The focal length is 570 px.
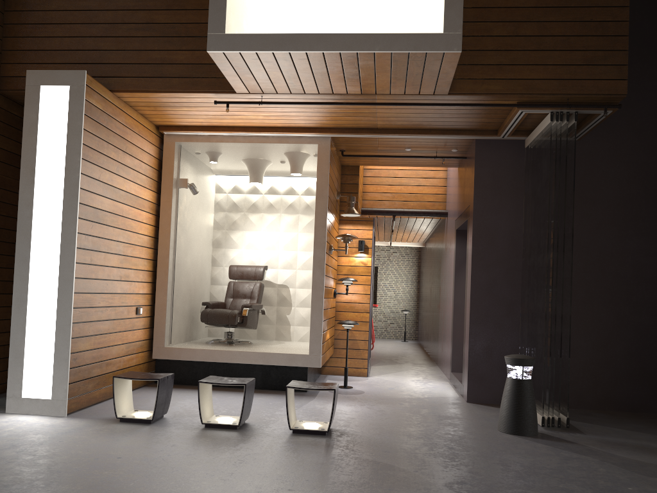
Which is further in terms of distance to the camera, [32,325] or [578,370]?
[578,370]

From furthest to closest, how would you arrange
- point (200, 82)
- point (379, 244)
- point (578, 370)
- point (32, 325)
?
point (379, 244)
point (578, 370)
point (200, 82)
point (32, 325)

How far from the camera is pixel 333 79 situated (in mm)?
5022

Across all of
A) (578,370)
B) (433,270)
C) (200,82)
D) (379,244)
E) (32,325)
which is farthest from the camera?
(379,244)

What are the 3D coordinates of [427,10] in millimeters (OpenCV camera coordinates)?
(1064, -2837, 6101)

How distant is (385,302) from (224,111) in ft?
34.9

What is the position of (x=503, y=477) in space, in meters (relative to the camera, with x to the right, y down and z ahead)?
(1.17, 1.35, 3.78)

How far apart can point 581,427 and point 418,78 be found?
11.8 ft

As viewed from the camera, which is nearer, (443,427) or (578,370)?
(443,427)

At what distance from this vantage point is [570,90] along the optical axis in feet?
16.9

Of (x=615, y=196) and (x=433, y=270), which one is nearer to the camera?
(x=615, y=196)

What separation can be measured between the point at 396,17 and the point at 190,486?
512 centimetres

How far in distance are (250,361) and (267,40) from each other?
11.8 feet

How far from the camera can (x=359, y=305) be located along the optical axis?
325 inches

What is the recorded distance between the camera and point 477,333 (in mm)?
6530

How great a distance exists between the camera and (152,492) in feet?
10.6

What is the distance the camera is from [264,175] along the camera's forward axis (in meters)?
8.29

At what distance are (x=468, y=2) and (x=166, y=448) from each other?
15.3ft

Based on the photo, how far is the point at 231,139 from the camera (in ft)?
22.1

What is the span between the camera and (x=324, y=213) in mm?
6606

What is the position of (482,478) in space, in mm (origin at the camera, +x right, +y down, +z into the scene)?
(1013, 1341, 3745)

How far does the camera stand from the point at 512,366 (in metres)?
5.11

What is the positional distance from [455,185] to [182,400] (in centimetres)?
497
